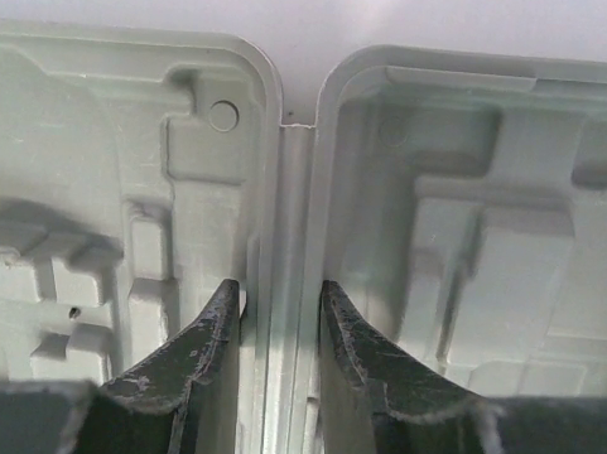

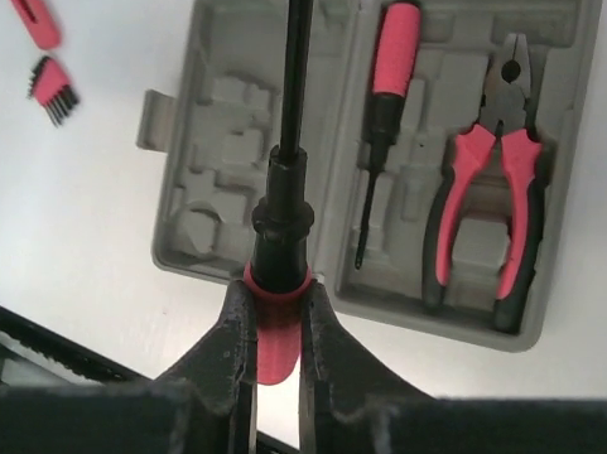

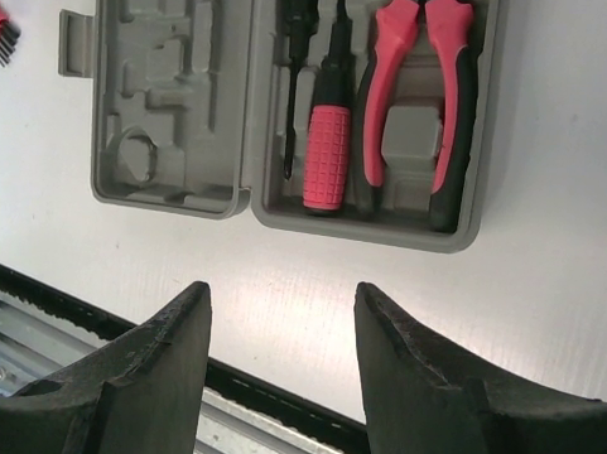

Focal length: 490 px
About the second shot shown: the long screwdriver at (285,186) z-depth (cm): 11.5
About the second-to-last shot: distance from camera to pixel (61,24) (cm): 42.2
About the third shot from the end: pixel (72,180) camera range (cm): 15.3
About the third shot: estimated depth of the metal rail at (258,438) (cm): 31.4
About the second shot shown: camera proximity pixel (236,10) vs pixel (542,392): pixel (542,392)
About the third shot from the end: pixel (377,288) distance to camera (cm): 15.6
